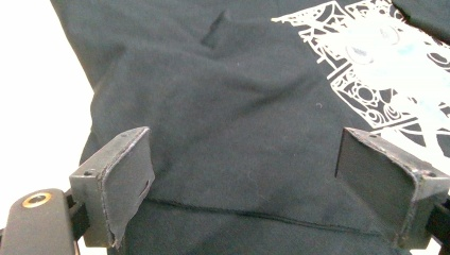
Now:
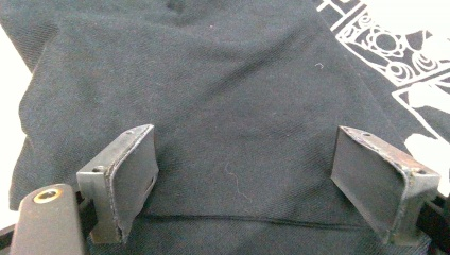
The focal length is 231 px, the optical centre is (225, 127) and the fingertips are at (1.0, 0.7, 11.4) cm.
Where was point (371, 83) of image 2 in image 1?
[355, 123]
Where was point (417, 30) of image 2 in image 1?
[387, 88]
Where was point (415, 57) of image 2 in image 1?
[385, 108]
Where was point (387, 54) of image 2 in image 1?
[366, 103]
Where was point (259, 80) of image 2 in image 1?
[274, 110]
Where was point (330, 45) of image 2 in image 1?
[327, 90]
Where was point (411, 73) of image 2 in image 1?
[382, 120]
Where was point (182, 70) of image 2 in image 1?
[216, 94]
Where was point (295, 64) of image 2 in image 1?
[301, 101]
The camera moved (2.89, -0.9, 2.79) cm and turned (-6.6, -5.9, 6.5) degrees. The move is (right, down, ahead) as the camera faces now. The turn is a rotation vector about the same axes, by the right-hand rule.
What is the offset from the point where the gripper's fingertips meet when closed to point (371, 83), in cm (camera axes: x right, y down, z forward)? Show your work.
Same point in image 1: (355, 123)
Lens distortion: small
Corrected for the turn = (355, 123) rotated by (6.6, 5.9, -6.5) degrees = (387, 78)
Shift in x = 387 - 371 = 16 px
Pixels from centre = 387 - 225 = 162 px
Depth = (focal length * move right - pixels from centre * move ahead) / shift = (231 * 2.89 - 162 * 2.79) / 16 = (667.59 - 451.98) / 16 = 215.61 / 16 = 13.5 cm
Right of the camera ~ 8.7 cm
Down from the camera ~ -2.6 cm
From the fingertips = (right, down, depth) - fingertips = (8.7, -2.6, 13.5) - (1.0, 0.7, 11.4) = (7.7, -3.3, 2.1) cm
Between the fingers? no
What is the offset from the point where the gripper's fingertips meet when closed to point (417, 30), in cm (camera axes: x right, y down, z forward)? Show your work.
Same point in image 1: (387, 88)
Lens distortion: small
Corrected for the turn = (387, 88) rotated by (6.6, 5.9, -6.5) degrees = (424, 33)
Shift in x = 424 - 417 = 7 px, too small to triangulate
Estimated depth ~ 14.5 cm
Right of the camera ~ 12.2 cm
Down from the camera ~ -6.2 cm
From the fingertips = (right, down, depth) - fingertips = (12.2, -6.2, 14.5) - (1.0, 0.7, 11.4) = (11.2, -6.9, 3.1) cm
Between the fingers? no
